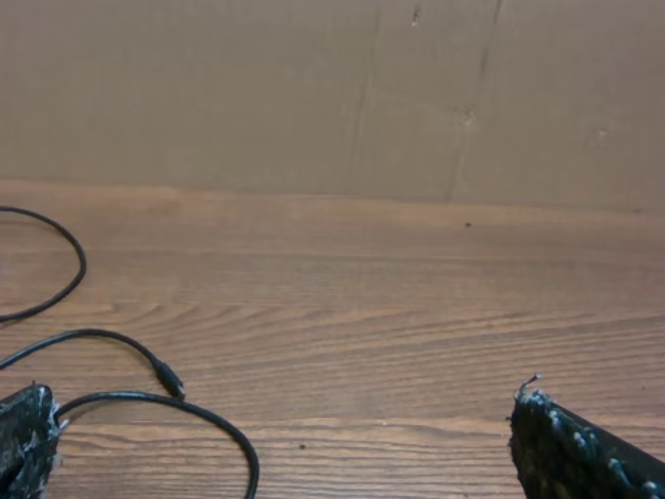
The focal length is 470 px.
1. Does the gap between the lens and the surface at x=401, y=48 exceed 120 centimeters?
no
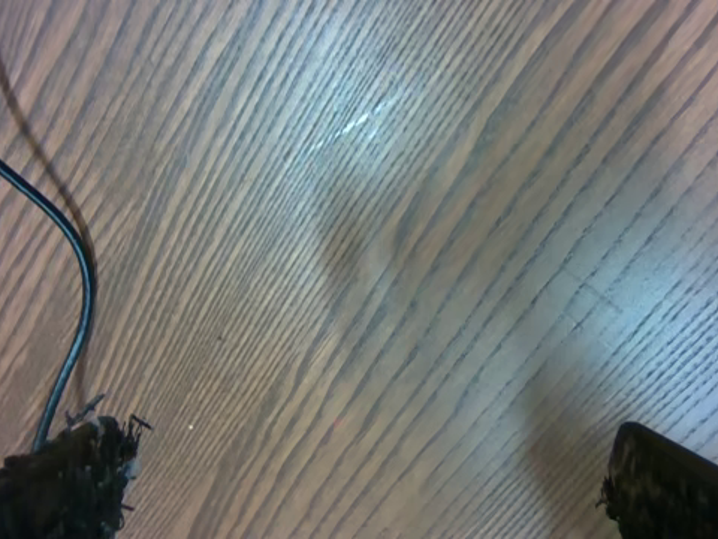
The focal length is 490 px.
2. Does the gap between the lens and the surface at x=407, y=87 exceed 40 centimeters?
no
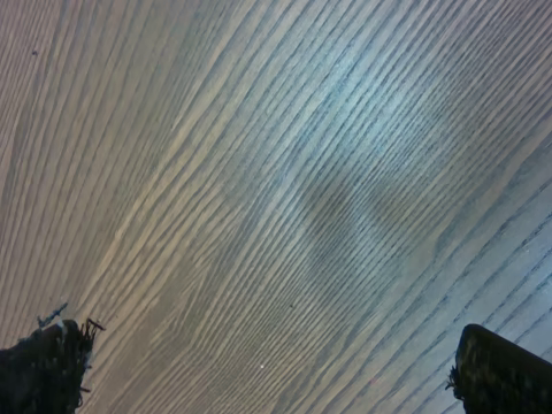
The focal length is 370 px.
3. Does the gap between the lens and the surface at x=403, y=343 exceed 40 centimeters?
no
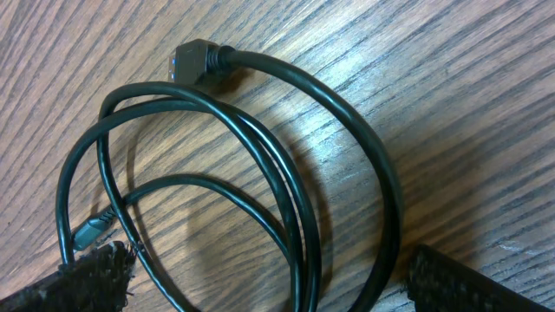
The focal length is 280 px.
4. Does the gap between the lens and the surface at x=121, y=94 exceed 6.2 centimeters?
yes
